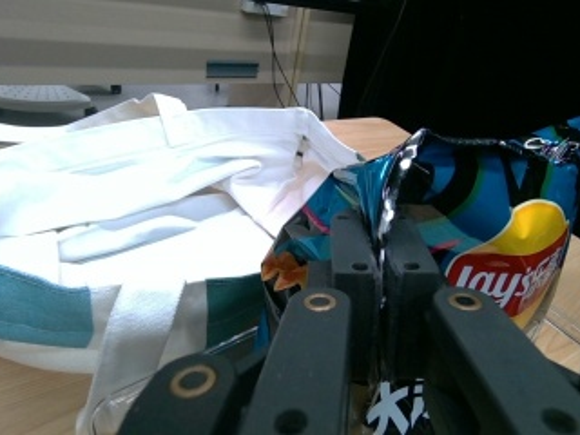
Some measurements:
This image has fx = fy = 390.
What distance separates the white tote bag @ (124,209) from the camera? 13.6 in
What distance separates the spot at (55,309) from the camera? 6.7 in
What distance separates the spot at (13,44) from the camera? 47.5 in
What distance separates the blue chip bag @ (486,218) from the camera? 4.6 in
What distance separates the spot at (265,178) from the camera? 15.3 in
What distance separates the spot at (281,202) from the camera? 15.4 in
